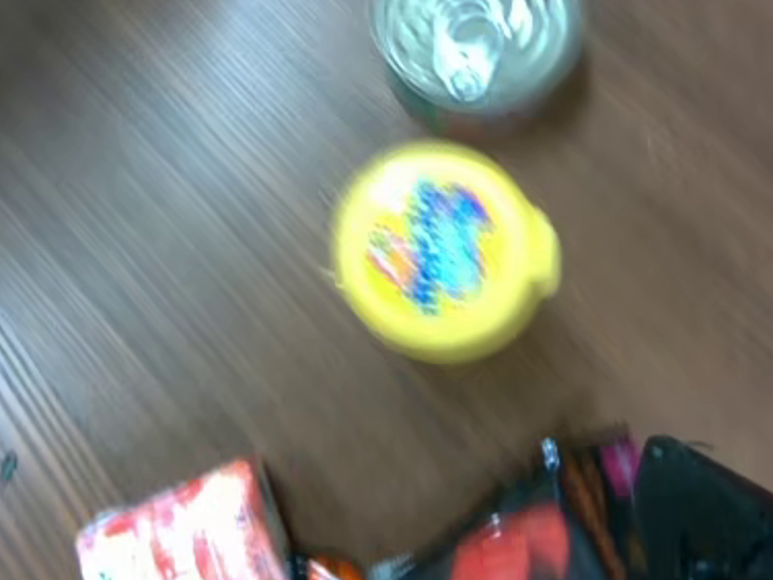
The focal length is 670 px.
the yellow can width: 6.0 centimeters
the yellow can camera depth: 17.2 centimeters
